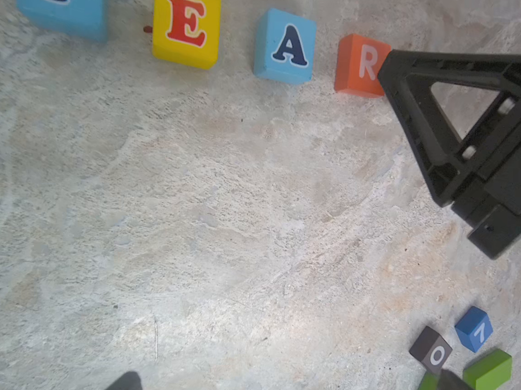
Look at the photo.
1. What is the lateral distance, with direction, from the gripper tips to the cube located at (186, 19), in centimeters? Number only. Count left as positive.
+4.7
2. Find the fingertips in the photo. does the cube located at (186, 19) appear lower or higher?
higher
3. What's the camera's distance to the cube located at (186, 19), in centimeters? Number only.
13.9
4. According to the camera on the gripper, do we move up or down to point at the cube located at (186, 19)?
up
